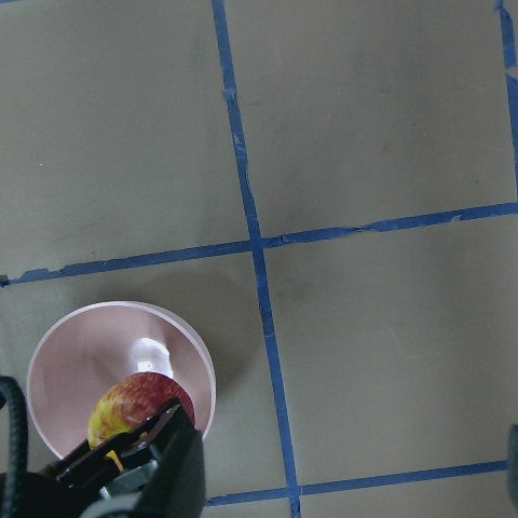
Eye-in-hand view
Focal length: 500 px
1. How far past the fingertips, in the pointing direction, is the apple?
about 8.5 inches
2. In the left-right direction, how far is the apple from the fingers?
left: 5.9 inches
